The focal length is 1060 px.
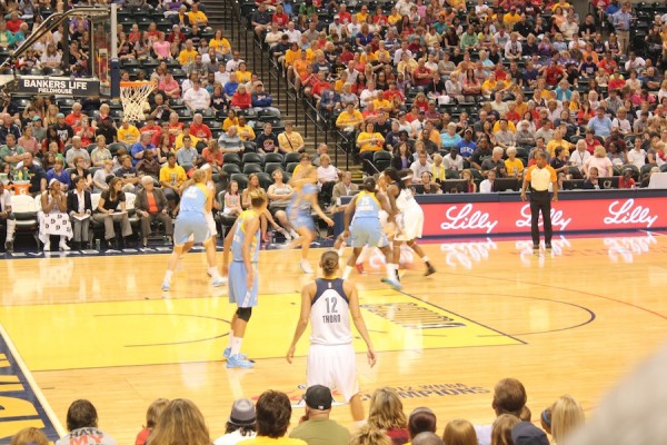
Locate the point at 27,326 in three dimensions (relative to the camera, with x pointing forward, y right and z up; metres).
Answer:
(13.34, -3.85, -1.31)

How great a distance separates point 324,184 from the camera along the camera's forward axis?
73.7 feet

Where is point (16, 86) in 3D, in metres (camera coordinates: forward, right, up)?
(11.63, -3.48, 1.50)

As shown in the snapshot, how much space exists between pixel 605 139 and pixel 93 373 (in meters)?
18.3

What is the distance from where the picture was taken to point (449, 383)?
1052 cm

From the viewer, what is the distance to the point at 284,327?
13312 mm

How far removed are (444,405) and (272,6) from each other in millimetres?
20611

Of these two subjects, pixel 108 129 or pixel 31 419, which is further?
pixel 108 129

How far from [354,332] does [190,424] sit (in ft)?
26.2

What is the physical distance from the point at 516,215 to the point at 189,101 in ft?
25.6

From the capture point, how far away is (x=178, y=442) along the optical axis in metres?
5.25

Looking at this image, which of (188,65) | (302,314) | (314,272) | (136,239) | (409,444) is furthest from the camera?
(188,65)

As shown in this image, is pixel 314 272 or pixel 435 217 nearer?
pixel 314 272

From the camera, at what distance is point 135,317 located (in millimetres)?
13883

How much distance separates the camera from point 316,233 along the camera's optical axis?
22.3 metres

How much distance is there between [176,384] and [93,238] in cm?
1108

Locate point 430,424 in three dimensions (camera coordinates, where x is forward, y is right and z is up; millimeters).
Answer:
(5789, 531, -1102)

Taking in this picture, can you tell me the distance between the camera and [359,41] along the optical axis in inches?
1114

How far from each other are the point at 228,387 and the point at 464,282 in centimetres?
715

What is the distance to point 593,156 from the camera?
80.9 feet

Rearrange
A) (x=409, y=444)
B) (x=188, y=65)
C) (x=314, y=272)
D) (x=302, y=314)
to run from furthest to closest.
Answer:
(x=188, y=65) > (x=314, y=272) > (x=302, y=314) > (x=409, y=444)

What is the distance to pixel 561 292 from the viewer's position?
52.0 feet

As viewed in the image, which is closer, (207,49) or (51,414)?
(51,414)
